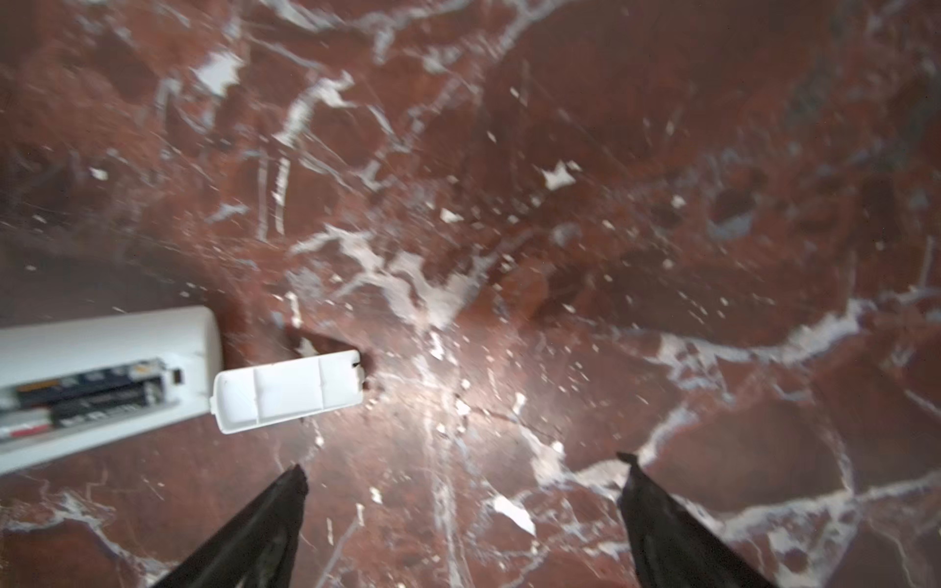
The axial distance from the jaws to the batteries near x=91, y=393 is 1.3 inches.
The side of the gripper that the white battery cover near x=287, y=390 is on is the left.
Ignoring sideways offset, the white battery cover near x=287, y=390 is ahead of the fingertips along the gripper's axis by 2.2 inches.
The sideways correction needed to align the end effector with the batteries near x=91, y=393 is 5.3 inches to the left.
